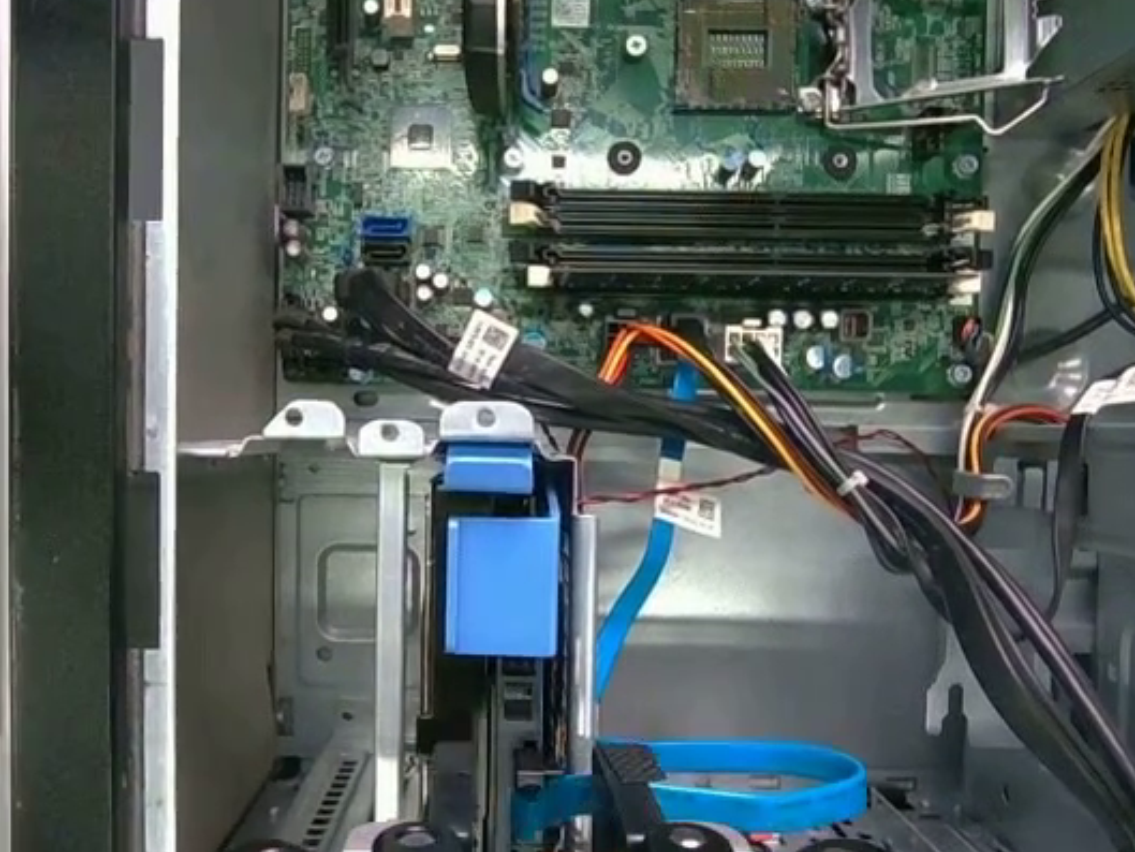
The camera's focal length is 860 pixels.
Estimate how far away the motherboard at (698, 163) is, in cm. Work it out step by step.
True size ~ 24.2 cm
Edges: (284, 163), (983, 163)
Size in the image = 983 - 284 = 699 px
Distance from the camera = focal length * true size / size in the image = 860 * 24.2 / 699 = 29.8 cm
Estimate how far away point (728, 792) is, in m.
0.162
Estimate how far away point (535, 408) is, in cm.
24.3
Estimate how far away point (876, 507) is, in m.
0.239
